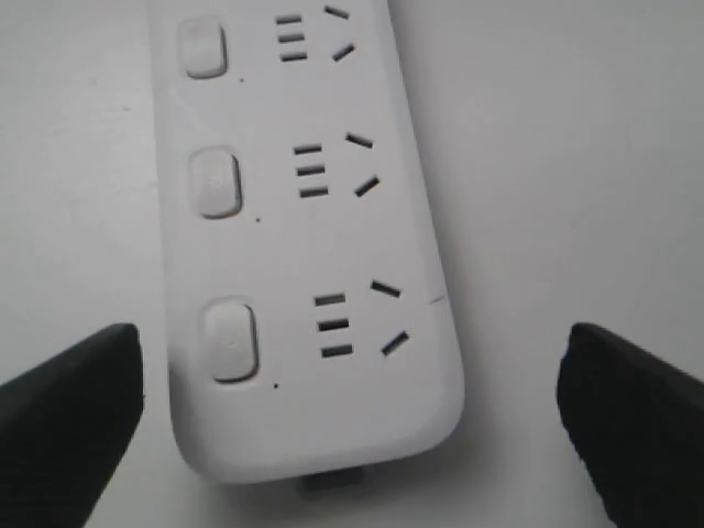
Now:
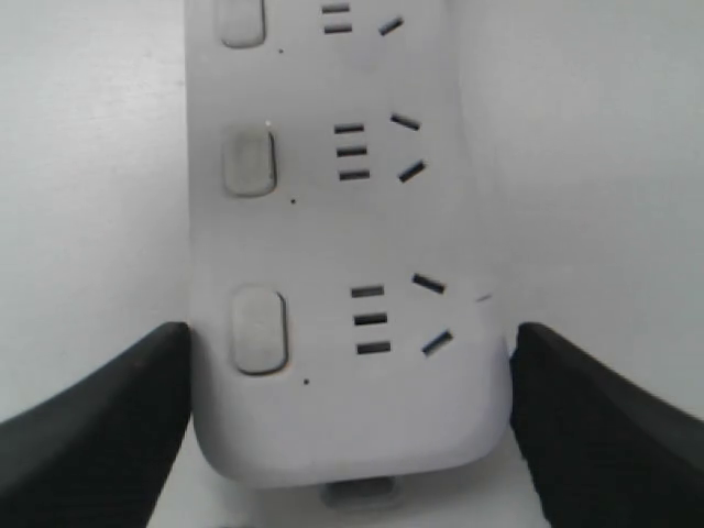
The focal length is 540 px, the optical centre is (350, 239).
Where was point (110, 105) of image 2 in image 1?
[53, 128]
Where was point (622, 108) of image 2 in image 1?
[539, 106]
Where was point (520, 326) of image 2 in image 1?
on the gripper
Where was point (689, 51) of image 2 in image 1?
[600, 48]
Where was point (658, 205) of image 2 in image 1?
[574, 194]
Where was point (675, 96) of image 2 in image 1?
[588, 91]
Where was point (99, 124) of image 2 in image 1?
[43, 147]
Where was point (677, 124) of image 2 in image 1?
[589, 118]
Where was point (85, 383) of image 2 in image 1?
on the gripper
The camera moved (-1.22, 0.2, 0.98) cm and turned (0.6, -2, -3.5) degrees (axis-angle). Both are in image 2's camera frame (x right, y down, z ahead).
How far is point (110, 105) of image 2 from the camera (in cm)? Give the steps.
Same point in image 1: (53, 128)
Lens distortion: small
With the camera's turn undone = (53, 128) rotated by (-0.6, 2, 3.5) degrees = (85, 119)
Shift in x = 85 − 110 = -25 px
Pixels from centre = 85 − 350 = -265 px
Depth = (focal length × move right − pixels from centre × move ahead) ÷ shift = (540 × (-1.22) − (-265) × 0.98) ÷ (-25) = (-658.8 − (-259.7)) ÷ (-25) = -399.1 ÷ (-25) = 16.0 cm
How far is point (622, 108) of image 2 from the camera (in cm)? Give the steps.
Same point in image 1: (539, 106)
Lens distortion: small
With the camera's turn undone = (539, 106) rotated by (-0.6, 2, 3.5) degrees = (568, 123)
Shift in x = 568 − 622 = -54 px
Pixels from centre = 568 − 350 = 218 px
Depth = (focal length × move right − pixels from centre × move ahead) ÷ shift = (540 × (-1.22) − 218 × 0.98) ÷ (-54) = (-658.8 − 213.64) ÷ (-54) = -872.44 ÷ (-54) = 16.2 cm
